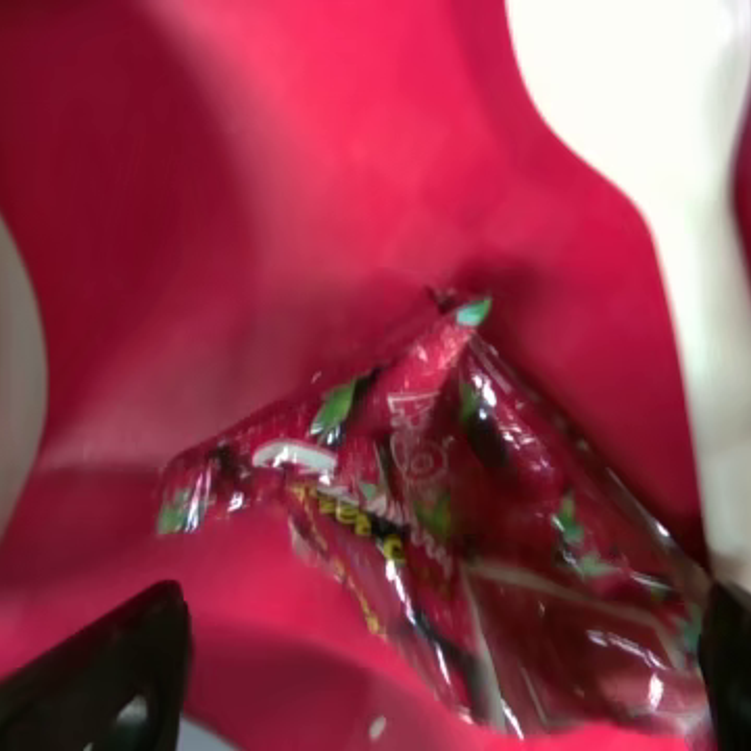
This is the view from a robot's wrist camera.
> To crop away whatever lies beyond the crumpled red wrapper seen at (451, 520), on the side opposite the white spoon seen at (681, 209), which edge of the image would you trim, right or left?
left
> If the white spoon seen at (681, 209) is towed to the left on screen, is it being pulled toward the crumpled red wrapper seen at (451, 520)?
yes
